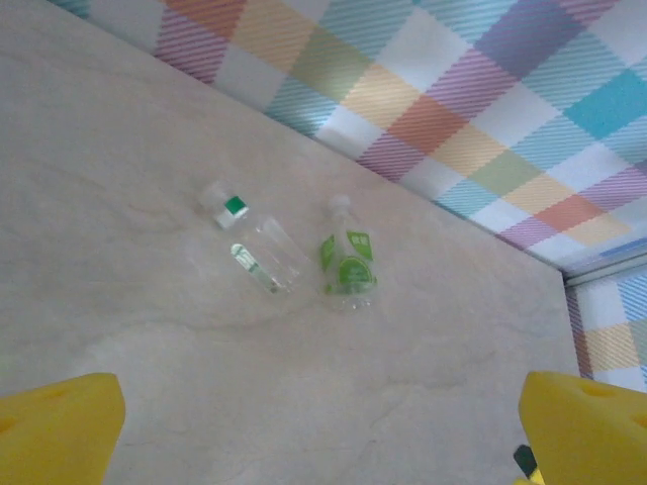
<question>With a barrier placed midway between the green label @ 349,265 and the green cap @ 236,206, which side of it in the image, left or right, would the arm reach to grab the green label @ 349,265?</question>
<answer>right</answer>
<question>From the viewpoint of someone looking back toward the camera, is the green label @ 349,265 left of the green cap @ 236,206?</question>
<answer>yes</answer>
